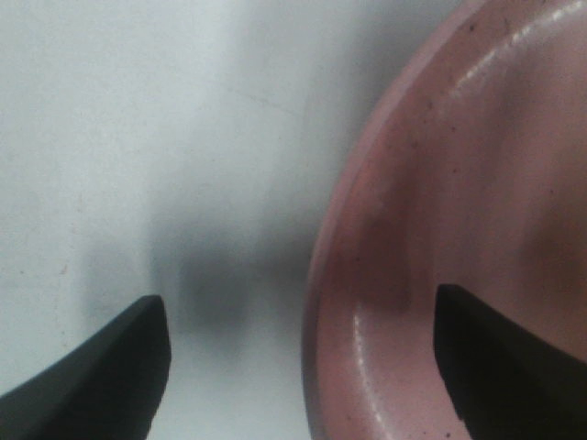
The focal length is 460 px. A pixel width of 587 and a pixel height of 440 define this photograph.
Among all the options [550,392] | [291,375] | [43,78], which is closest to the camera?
[550,392]

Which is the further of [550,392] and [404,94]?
[404,94]

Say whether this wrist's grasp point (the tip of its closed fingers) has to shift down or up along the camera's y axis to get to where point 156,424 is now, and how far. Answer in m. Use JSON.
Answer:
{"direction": "down", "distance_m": 0.029}

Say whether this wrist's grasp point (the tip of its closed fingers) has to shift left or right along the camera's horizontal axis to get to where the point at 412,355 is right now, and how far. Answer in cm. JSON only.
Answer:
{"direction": "right", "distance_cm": 3.2}

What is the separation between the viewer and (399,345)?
126mm

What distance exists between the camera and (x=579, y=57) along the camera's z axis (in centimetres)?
11.5

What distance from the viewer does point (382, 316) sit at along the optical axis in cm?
12.3

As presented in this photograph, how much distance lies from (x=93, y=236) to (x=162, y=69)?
44mm

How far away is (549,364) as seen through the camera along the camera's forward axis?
80mm

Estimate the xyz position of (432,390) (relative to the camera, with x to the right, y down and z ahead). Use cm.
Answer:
(3.9, 5.3, 12.9)

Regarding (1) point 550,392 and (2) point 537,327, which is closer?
(1) point 550,392

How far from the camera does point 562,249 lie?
12.4 cm

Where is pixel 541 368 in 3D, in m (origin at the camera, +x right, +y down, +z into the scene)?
(0.042, 0.028, 0.079)

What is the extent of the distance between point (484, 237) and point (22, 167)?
0.382ft

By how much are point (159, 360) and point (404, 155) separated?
0.078 metres

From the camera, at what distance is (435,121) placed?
0.114 meters

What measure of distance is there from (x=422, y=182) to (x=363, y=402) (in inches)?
2.47

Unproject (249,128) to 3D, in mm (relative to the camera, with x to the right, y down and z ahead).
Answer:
(-11, -18, 112)

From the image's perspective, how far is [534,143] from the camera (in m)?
0.118

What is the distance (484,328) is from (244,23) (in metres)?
0.085

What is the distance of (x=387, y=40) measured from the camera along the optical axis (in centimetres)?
11.1

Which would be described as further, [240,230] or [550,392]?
[240,230]

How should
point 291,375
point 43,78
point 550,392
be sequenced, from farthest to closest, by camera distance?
point 291,375 > point 43,78 > point 550,392

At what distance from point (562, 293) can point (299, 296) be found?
72mm

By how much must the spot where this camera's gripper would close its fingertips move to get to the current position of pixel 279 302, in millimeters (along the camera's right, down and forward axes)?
(-4, -5, 1)

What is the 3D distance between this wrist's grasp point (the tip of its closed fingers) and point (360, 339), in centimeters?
1.9

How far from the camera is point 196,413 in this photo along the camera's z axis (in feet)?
0.412
